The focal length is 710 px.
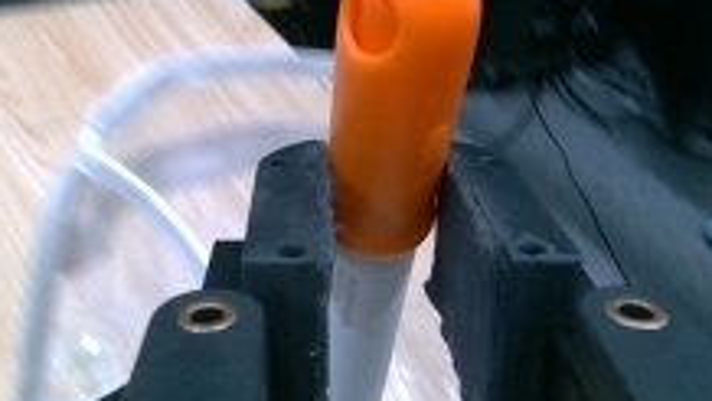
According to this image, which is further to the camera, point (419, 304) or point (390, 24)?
point (419, 304)

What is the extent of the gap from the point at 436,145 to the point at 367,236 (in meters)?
0.020

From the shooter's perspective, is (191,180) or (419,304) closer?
(191,180)

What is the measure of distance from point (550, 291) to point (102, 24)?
0.614 metres

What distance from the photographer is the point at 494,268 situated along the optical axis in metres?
0.077

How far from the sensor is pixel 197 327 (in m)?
0.068

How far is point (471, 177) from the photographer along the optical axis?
9.3 cm

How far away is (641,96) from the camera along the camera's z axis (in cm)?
201.7

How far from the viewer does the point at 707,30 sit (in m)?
1.777

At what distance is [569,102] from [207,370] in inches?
78.88

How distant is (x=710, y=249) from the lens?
1646mm

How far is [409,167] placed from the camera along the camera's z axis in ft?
0.313

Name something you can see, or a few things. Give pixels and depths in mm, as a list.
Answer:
- orange cap [393, 128]: 91 mm

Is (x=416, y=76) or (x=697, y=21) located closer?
(x=416, y=76)

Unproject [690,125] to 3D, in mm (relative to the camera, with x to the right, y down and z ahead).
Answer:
(884, -201, 1909)

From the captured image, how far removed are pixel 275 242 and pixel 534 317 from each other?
29 mm

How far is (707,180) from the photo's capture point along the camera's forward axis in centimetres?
183.7

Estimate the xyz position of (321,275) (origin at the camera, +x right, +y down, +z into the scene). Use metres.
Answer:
(-0.004, 0.008, 0.076)
